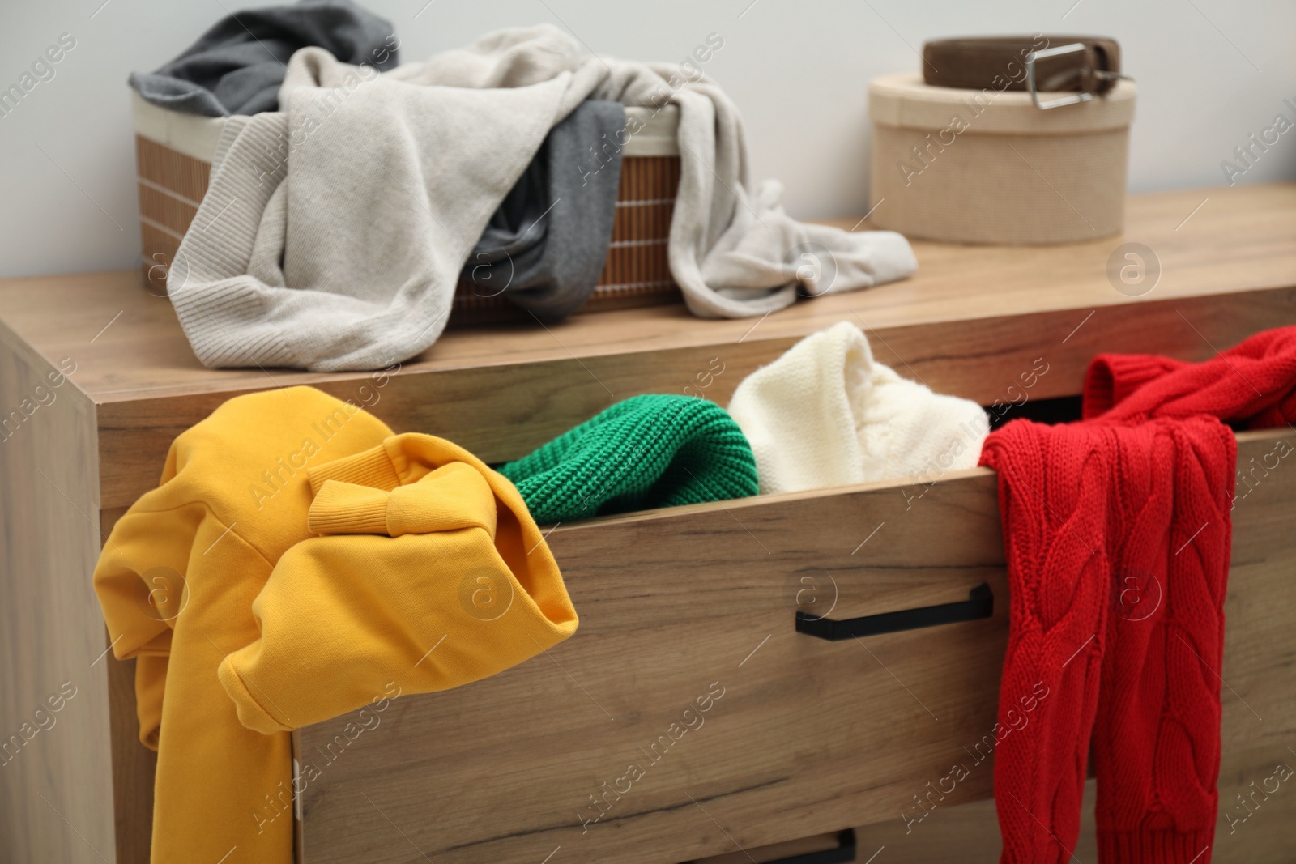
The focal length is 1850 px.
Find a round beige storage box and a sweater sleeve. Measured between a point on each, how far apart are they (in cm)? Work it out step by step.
Round beige storage box: at (998, 162), depth: about 139.3 cm
Sweater sleeve: at (398, 589), depth: about 90.5 cm
Offset in the image plane: about 47.7 cm
Depth offset = 139.3 - 90.5 = 48.8 cm
Total distance = sqrt(offset in the image plane^2 + depth offset^2) = sqrt(47.7^2 + 48.8^2) = 68.2 cm
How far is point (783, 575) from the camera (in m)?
1.01
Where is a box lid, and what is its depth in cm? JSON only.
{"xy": [991, 109], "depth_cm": 137.4}
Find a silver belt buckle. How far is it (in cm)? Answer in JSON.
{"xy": [1069, 96], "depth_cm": 137.1}
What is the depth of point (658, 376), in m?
1.15
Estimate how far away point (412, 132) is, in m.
1.13
